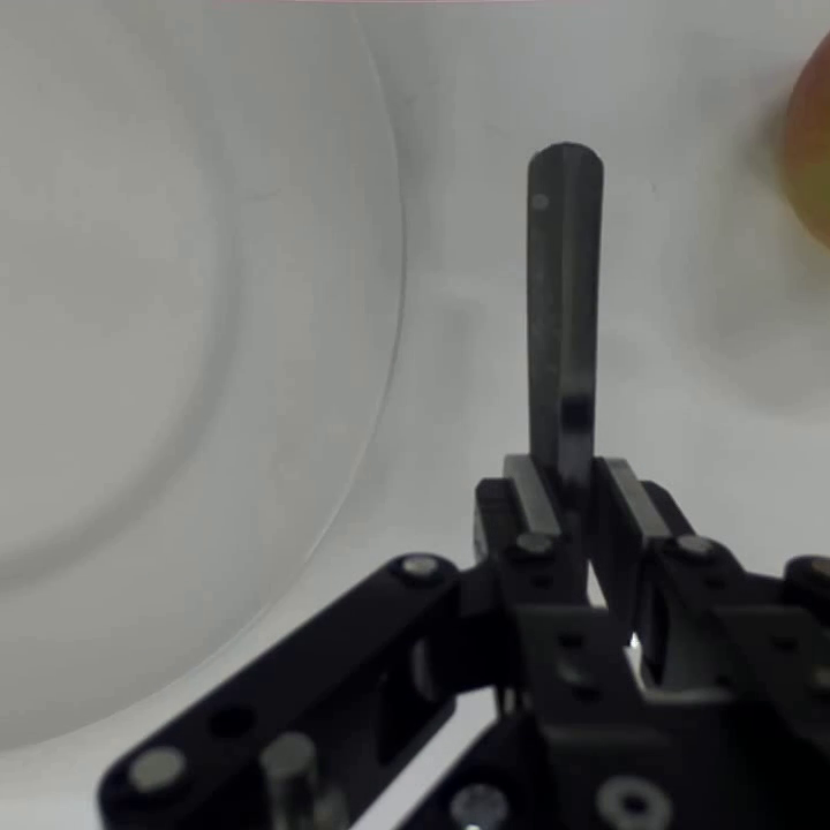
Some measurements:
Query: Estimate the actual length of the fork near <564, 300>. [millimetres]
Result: 69 millimetres.
